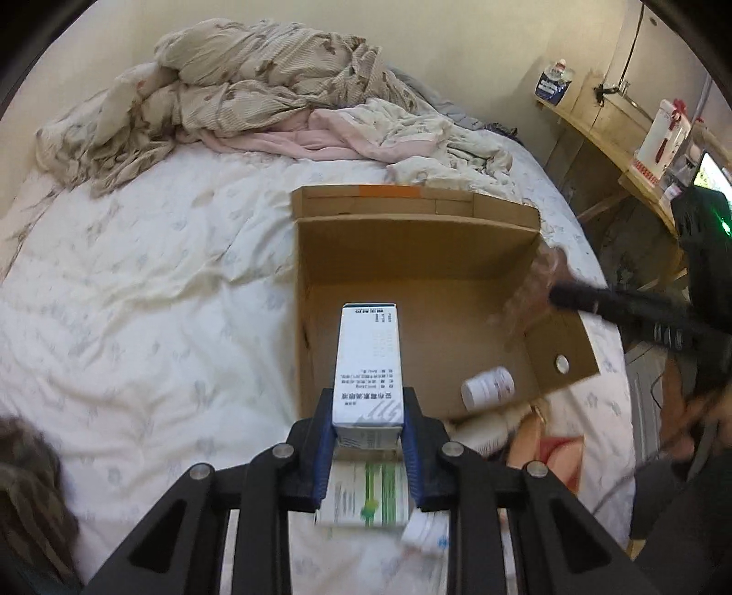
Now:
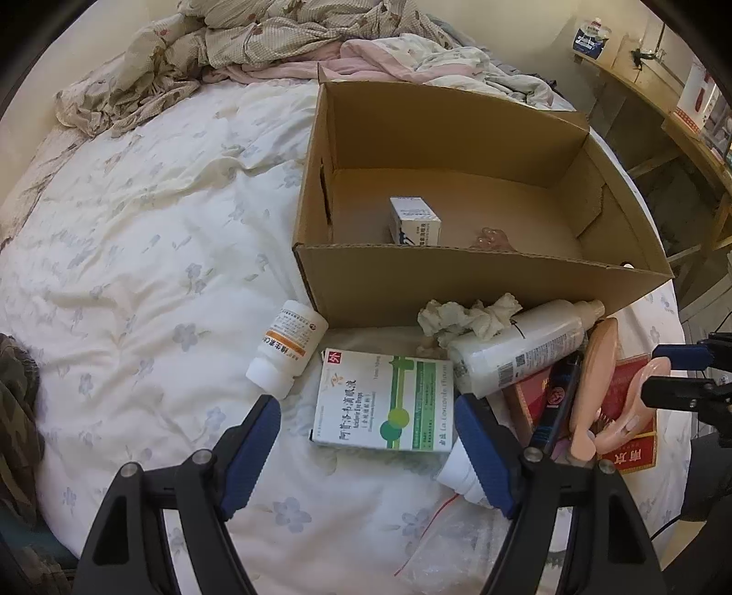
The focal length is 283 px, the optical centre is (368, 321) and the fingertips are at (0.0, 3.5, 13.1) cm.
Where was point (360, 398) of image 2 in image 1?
[345, 494]
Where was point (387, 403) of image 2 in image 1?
[363, 496]
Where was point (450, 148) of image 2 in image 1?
[411, 262]
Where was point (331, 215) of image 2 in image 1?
[309, 338]
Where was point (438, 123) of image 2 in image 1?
[399, 245]
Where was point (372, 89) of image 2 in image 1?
[340, 225]
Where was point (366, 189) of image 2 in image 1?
[337, 306]
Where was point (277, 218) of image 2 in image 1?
[266, 344]
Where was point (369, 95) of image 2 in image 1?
[338, 228]
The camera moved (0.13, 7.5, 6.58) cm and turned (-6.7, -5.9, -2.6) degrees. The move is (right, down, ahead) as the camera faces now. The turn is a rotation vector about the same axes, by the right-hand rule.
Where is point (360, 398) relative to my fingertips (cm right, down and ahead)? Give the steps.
Match in image 1: (345, 494)
Lens distortion: too large to triangulate
Estimated depth ≈ 15.2 cm
Right of the camera = (x - centre x) * depth / focal length = (360 - 368) * 15.2 / 283 = -0.4 cm
Down from the camera = (y - centre y) * depth / focal length = (398 - 321) * 15.2 / 283 = 4.1 cm
From the fingertips = (right, down, depth) - fingertips = (-0.4, 4.1, 15.2) - (0.0, 3.5, 13.1) = (-0.4, 0.6, 2.1) cm
Between the fingers? no
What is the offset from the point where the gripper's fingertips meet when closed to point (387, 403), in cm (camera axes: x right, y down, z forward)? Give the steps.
Match in image 1: (363, 496)
Lens distortion: too large to triangulate
Estimated depth ≈ 15.1 cm
Right of the camera ≈ 1.1 cm
Down from the camera ≈ 4.5 cm
From the fingertips = (right, down, depth) - fingertips = (1.1, 4.5, 15.1) - (0.0, 3.5, 13.1) = (1.1, 1.0, 2.0) cm
Between the fingers? no
